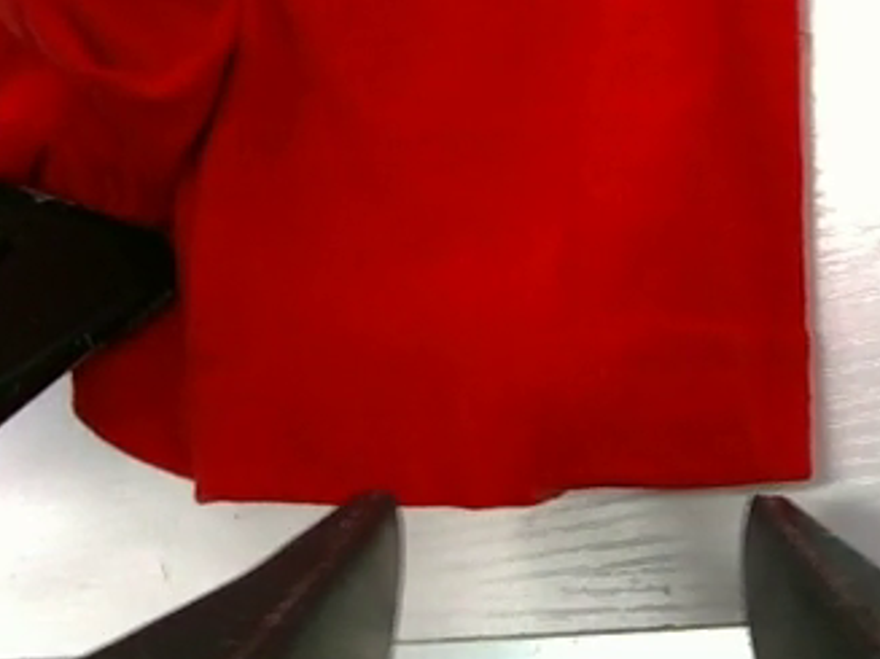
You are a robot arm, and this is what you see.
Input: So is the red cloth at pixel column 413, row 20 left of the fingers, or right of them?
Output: left
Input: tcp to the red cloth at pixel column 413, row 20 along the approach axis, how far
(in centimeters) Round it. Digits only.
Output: 8
